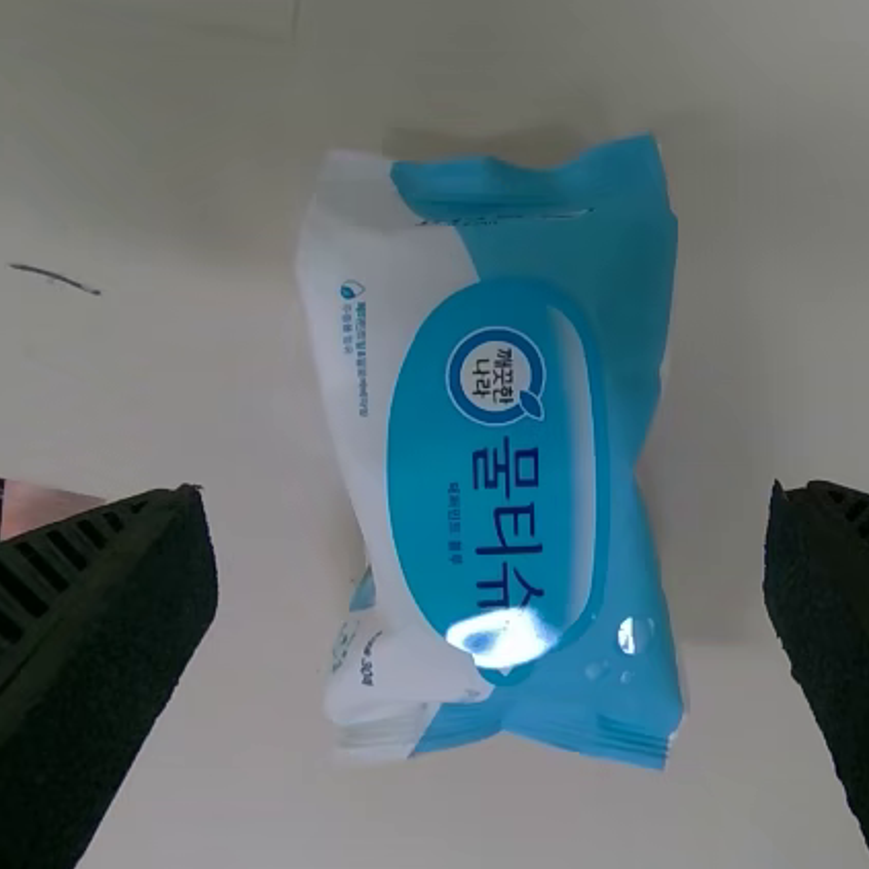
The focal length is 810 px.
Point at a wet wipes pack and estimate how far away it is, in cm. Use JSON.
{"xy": [485, 292], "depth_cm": 16.4}
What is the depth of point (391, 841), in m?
0.24
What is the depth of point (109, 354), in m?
0.22
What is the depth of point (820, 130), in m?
0.22
